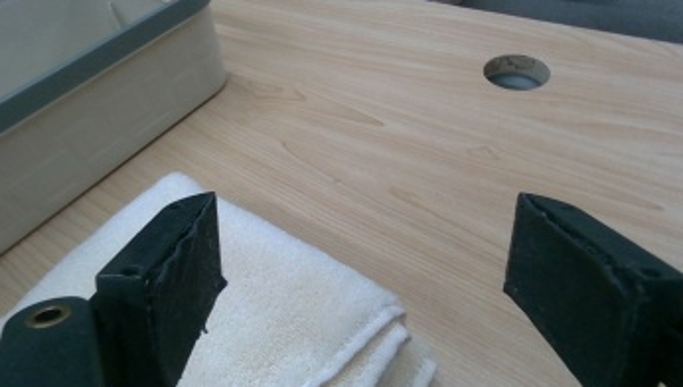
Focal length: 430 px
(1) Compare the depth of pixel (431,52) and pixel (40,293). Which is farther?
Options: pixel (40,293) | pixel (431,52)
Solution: pixel (431,52)
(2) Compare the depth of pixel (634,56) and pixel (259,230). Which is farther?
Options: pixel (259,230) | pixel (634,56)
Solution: pixel (634,56)
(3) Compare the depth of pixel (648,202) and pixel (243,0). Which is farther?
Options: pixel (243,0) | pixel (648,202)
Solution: pixel (243,0)
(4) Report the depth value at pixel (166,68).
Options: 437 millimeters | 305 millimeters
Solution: 305 millimeters
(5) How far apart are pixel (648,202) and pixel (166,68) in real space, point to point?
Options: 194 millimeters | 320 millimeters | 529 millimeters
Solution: 320 millimeters
